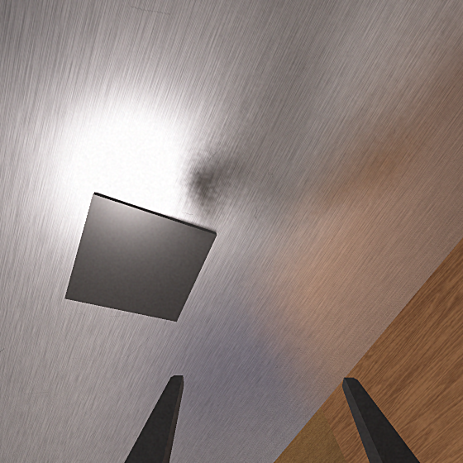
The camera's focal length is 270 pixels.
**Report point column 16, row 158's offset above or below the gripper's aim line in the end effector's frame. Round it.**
up by 8cm

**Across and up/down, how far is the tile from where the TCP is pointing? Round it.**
left by 9cm, up by 0cm

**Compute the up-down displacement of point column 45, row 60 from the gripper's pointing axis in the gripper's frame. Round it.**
up by 13cm

